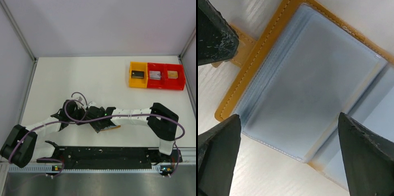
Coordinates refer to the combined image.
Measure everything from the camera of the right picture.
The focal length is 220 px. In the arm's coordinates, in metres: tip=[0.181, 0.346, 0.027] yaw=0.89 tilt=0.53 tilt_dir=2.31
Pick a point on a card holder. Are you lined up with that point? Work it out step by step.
Card holder: pixel (253, 61)
Going straight down, the gripper lands at: (289, 115)
Gap right in the picture: about -0.022 m
Gap up in the picture: about 0.037 m
Picture right, in the arm's axes = (cos(yaw), sin(yaw)) = (cos(0.89), sin(0.89)) = (0.629, 0.777)
Picture up, in the arm's axes = (-sin(yaw), cos(yaw)) = (-0.777, 0.629)
Move = gap right * picture right + gap up * picture up = -0.022 * (0.629, 0.777) + 0.037 * (-0.777, 0.629) = (-0.043, 0.006) m
Goal = tip + move = (0.181, 0.346) + (-0.043, 0.006) = (0.138, 0.352) m
Distance to move = sqrt((-0.043)^2 + 0.006^2) = 0.043 m
Lined up (within 0.02 m)? 0.043 >= 0.02, so no
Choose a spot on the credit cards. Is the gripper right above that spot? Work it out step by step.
Credit cards: pixel (307, 83)
Going straight down, the gripper lands at: (289, 115)
Gap right in the picture: about 0.012 m
Gap up in the picture: about 0.024 m
Picture right, in the arm's axes = (cos(yaw), sin(yaw)) = (cos(0.89), sin(0.89)) = (0.629, 0.777)
Picture up, in the arm's axes = (-sin(yaw), cos(yaw)) = (-0.777, 0.629)
Move = gap right * picture right + gap up * picture up = 0.012 * (0.629, 0.777) + 0.024 * (-0.777, 0.629) = (-0.011, 0.024) m
Goal = tip + move = (0.181, 0.346) + (-0.011, 0.024) = (0.170, 0.370) m
Distance to move = sqrt((-0.011)^2 + 0.024^2) = 0.026 m
Lined up (within 0.02 m)? 0.026 >= 0.02, so no
